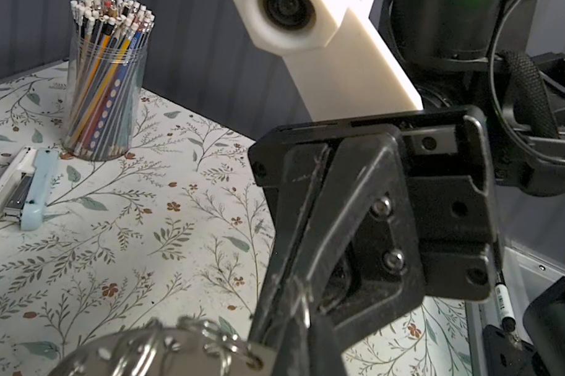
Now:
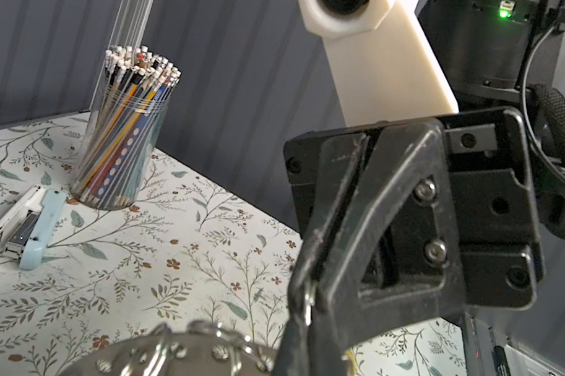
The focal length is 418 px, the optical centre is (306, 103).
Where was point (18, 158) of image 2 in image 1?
[6, 118]
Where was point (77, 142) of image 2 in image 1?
[64, 94]
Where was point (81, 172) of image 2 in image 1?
[70, 126]
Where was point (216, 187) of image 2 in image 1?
[211, 123]
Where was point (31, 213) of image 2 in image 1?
[25, 175]
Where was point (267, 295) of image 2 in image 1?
[268, 226]
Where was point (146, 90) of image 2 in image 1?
[120, 40]
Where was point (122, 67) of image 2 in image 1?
[91, 18]
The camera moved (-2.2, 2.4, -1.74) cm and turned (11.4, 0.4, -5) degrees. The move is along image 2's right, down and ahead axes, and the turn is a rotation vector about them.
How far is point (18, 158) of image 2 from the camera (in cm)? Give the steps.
Match in image 1: (6, 118)
Lens distortion: small
Corrected for the turn = (6, 118) rotated by (-11.4, -0.4, 5) degrees = (-9, 176)
Disparity in x = -9 - 18 = -27 px
Pixels from centre = -9 - 306 = -315 px
Depth = (focal length * move right - pixels from centre * move ahead) / disparity = (418 * (-2.2) - (-315) * (-1.74)) / (-27) = (-919.6 - 548.1) / (-27) = -1467.7 / (-27) = 54.4 cm
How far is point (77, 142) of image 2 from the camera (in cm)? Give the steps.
Match in image 1: (64, 94)
Lens distortion: small
Corrected for the turn = (64, 94) rotated by (-11.4, -0.4, 5) degrees = (56, 156)
Disparity in x = 56 - 77 = -21 px
Pixels from centre = 56 - 306 = -250 px
Depth = (focal length * move right - pixels from centre * move ahead) / disparity = (418 * (-2.2) - (-250) * (-1.74)) / (-21) = (-919.6 - 435) / (-21) = -1354.6 / (-21) = 64.5 cm
